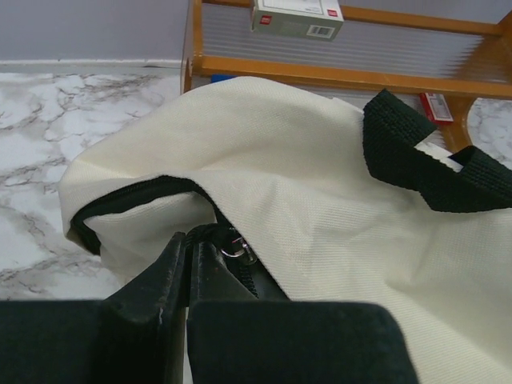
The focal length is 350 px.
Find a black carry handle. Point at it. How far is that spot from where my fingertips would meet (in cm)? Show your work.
Where the fingertips would meet: pixel (191, 239), depth ~ 14.9 cm
Black carry handle: pixel (438, 164), depth ~ 13.9 cm
Ahead = object depth - fingertip depth = 13.9 - 14.9 = -1.0 cm
Right of the fingertips ~ 10.0 cm
Down from the fingertips ~ -3.2 cm
Total distance = sqrt(ahead**2 + right**2 + down**2) = sqrt((-1.0)**2 + 10.0**2 + (-3.2)**2) = 10.5 cm
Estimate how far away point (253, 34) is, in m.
0.441
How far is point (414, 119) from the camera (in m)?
0.142
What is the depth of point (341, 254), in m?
0.157
